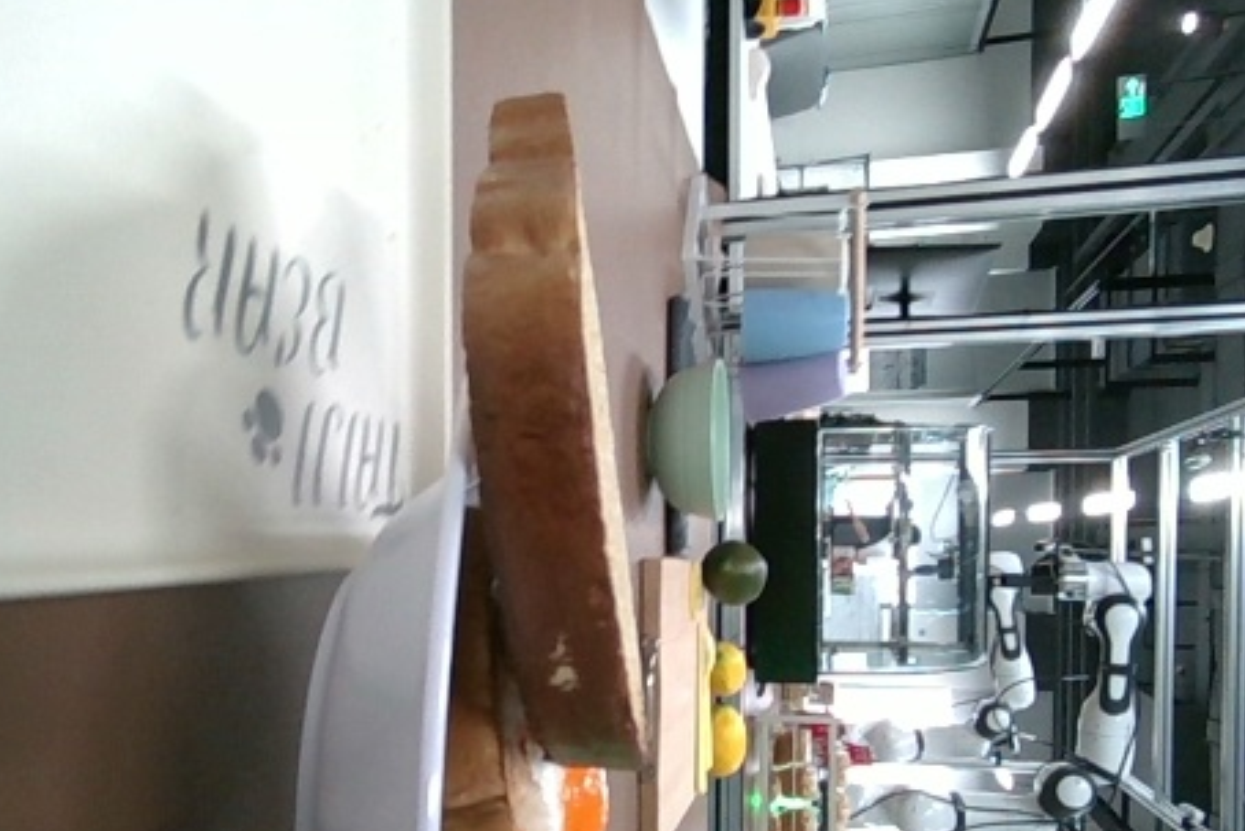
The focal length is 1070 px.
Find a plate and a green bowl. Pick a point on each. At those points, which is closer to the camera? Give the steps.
Plate: at (382, 667), depth ≈ 17.1 cm
Green bowl: at (692, 407), depth ≈ 83.8 cm
Depths: 17.1 < 83.8
Answer: plate
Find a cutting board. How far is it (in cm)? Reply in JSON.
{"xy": [675, 612], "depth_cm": 91.9}
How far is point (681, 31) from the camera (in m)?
1.088
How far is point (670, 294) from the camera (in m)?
0.995
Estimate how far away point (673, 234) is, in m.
1.012
